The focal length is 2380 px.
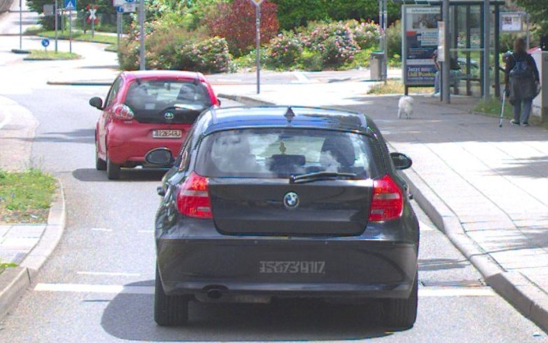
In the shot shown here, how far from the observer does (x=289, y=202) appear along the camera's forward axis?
14.4 meters

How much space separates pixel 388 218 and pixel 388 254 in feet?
0.82

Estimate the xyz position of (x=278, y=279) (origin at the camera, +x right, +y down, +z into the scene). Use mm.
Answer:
(23, 645, 14383)

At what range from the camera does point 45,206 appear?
24303mm

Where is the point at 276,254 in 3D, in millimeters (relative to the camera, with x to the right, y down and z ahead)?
(12, 497, 14285)

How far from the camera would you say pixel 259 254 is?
1431 centimetres

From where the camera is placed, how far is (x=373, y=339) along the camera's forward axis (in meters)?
15.0

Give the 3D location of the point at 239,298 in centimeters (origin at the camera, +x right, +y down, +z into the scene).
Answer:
(-20, 76, 1435)

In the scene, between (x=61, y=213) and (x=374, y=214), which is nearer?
(x=374, y=214)

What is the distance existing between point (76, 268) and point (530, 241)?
454 centimetres

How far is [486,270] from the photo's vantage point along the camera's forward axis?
65.7ft

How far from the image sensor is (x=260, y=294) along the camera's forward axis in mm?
14392

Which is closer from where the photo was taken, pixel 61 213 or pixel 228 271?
pixel 228 271

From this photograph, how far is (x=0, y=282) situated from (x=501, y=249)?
19.3 feet

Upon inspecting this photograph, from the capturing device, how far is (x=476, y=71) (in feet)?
193

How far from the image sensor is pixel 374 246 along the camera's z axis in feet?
47.2

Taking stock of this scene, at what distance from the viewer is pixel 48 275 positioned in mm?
17815

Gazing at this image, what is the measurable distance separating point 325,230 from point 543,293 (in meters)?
2.93

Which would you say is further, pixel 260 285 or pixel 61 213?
pixel 61 213

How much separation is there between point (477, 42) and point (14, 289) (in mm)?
44730

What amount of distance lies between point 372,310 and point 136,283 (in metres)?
4.13
